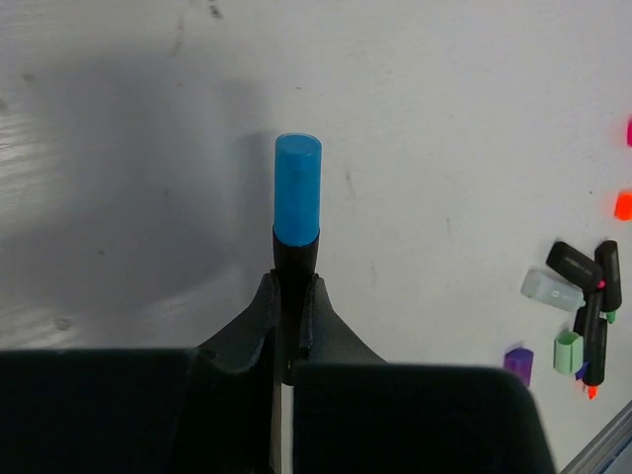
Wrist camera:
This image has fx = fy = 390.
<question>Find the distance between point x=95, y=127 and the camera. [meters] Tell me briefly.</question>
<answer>Seen from the camera, point x=95, y=127 lies at a depth of 0.140 m.</answer>
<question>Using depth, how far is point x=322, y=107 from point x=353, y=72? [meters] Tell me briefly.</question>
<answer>Between point x=322, y=107 and point x=353, y=72, the distance is 0.024 m.</answer>
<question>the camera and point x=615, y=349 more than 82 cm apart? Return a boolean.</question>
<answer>False</answer>
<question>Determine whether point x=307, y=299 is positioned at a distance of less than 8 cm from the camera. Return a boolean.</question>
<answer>False</answer>
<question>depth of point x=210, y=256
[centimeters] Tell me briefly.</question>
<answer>The z-distance from the camera to point x=210, y=256 is 17.4 cm.</answer>
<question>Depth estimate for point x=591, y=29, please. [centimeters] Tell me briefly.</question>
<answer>Along the camera's viewing axis, point x=591, y=29 is 28.2 cm out.</answer>
